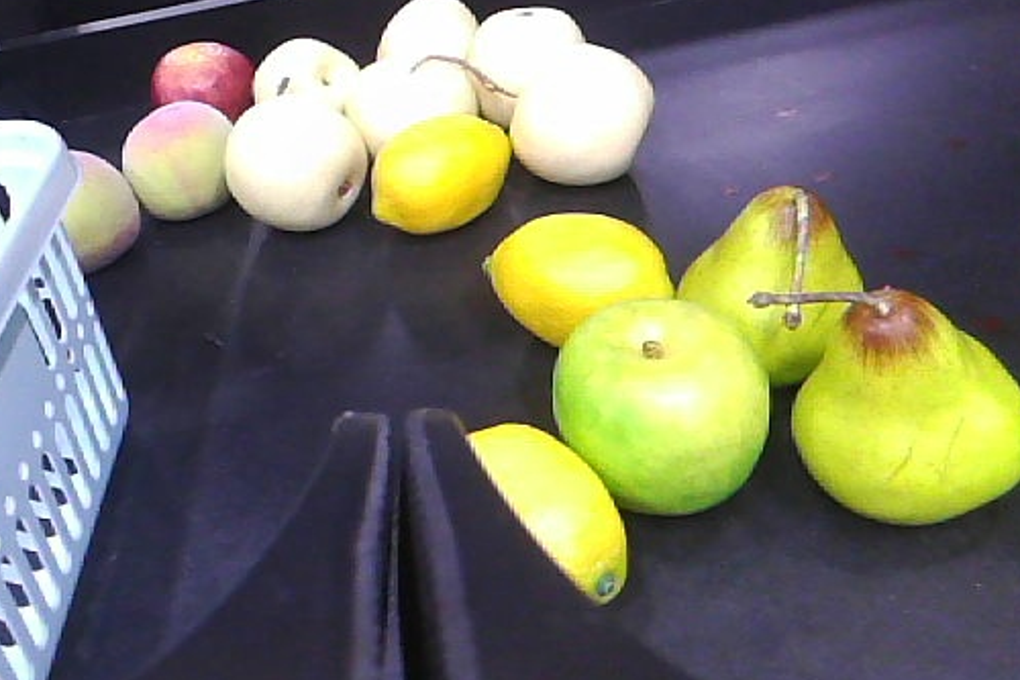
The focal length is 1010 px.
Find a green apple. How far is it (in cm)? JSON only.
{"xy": [659, 384], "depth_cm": 36.2}
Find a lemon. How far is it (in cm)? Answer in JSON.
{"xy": [553, 493], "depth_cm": 35.3}
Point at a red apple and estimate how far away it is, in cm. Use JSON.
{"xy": [205, 72], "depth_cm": 70.6}
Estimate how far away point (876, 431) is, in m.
0.345
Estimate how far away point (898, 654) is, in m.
0.333
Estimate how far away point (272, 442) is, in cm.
47.7
